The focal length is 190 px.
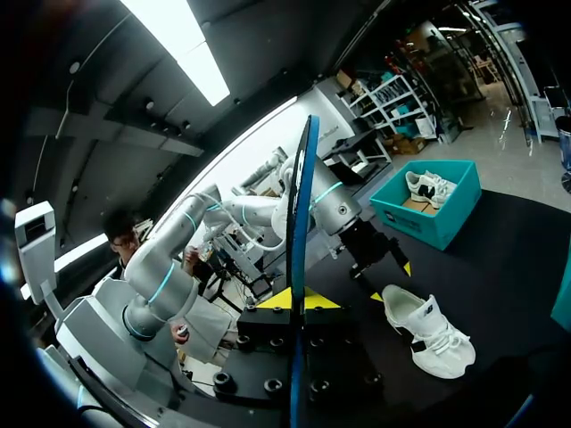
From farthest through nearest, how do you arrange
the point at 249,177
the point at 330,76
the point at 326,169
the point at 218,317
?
the point at 330,76, the point at 249,177, the point at 218,317, the point at 326,169

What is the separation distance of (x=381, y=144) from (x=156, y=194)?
588.1 centimetres

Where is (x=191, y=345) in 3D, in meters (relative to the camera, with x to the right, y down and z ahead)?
(-0.578, 0.674, 0.708)

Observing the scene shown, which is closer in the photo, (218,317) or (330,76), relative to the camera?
(218,317)

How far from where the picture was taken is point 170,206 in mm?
4344

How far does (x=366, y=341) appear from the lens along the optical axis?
0.41m

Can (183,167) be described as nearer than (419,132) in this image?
No

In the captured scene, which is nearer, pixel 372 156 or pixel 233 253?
pixel 233 253

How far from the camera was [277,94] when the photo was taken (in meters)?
4.08

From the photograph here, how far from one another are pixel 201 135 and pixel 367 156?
4.24 metres

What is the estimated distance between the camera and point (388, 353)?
13.07 inches

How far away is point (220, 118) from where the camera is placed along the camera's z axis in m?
4.04

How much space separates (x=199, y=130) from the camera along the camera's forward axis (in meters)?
3.77

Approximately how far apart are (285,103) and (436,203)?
4673mm

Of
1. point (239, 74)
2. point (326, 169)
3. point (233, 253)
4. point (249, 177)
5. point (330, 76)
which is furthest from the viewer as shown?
point (330, 76)

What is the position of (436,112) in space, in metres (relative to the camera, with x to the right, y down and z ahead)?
(2.295, -1.789, 2.127)

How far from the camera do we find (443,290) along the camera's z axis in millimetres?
356

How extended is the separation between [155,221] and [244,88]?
173.36 inches

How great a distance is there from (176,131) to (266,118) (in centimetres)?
224.8

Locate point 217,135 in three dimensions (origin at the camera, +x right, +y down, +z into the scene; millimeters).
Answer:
(-2123, -2176, 4151)

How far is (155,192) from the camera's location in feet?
13.74

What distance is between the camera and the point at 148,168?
10.516 ft

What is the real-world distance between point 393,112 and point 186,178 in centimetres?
525.5
